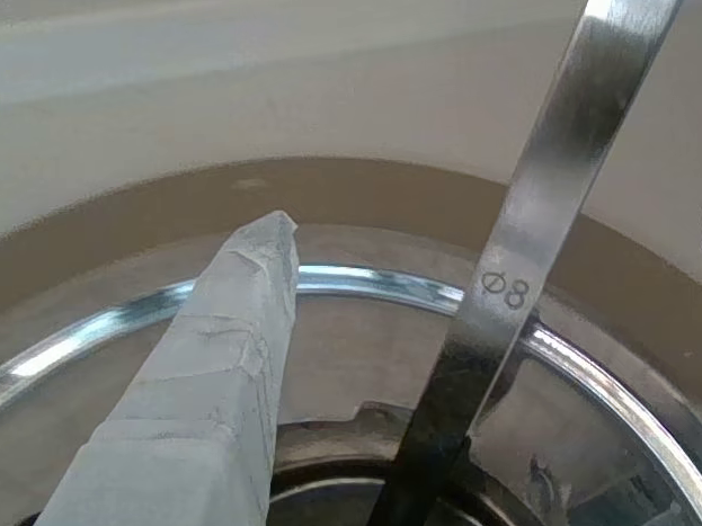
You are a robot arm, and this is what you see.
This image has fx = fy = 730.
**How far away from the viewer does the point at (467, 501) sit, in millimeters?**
around 181 mm

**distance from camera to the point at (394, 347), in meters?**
around 0.198 m

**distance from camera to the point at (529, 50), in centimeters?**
around 25.0 cm

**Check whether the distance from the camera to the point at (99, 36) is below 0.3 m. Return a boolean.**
true

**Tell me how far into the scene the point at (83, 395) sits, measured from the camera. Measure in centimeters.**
around 19.8 cm

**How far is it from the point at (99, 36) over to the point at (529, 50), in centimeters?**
around 14.0 cm

